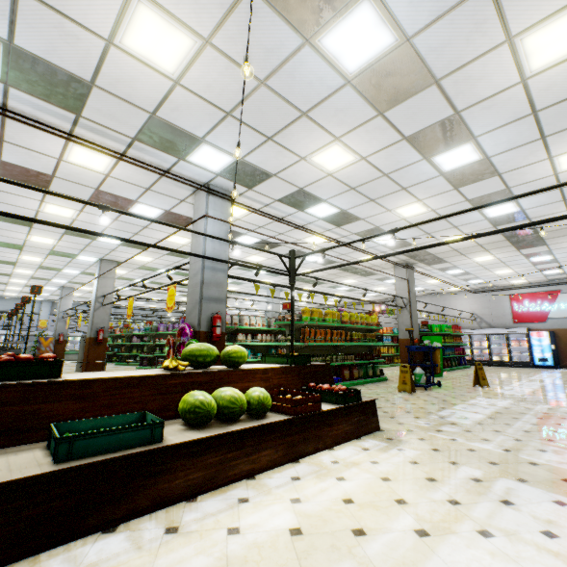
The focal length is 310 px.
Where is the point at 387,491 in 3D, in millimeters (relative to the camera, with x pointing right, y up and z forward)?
(940, -1871, 2802)

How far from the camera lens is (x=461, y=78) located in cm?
427

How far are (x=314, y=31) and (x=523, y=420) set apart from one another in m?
6.91

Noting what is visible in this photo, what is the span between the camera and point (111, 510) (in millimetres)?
2312

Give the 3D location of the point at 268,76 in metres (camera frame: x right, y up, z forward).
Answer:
(-0.22, 2.94, 4.31)

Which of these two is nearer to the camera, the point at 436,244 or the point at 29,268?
the point at 436,244

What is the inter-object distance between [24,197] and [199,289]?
18.4 ft

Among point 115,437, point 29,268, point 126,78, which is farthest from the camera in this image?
point 29,268

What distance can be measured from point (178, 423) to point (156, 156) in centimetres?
521

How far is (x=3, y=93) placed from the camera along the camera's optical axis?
15.5 feet

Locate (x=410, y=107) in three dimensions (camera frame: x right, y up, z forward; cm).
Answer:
(204, 283, 482)

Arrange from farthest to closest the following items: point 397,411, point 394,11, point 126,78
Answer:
1. point 397,411
2. point 126,78
3. point 394,11

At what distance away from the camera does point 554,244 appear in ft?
37.1

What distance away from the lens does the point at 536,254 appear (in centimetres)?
1266

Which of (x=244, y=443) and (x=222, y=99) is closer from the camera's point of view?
(x=244, y=443)

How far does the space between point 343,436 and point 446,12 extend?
5321 mm

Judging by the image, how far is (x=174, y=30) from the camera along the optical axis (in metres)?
3.69

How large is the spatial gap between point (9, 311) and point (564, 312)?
3997cm

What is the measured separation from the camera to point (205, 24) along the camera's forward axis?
11.9 ft

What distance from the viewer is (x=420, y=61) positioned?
4017mm

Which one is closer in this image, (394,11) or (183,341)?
(394,11)

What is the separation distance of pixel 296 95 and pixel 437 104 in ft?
7.38

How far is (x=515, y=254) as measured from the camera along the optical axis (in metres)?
12.7
